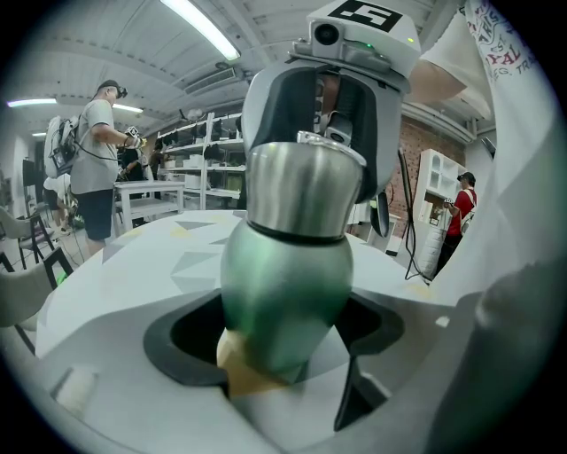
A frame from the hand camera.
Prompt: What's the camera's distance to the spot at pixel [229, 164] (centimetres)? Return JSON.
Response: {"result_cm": 210.6}

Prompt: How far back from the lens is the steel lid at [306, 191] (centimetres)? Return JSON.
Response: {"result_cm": 5.5}

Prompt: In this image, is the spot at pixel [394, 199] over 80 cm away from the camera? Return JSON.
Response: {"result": true}

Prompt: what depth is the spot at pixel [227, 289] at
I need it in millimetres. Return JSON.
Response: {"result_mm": 73}

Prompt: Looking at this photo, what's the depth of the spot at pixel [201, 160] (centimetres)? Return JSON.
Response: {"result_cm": 206.5}

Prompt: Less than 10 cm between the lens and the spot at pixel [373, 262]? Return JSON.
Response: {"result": false}

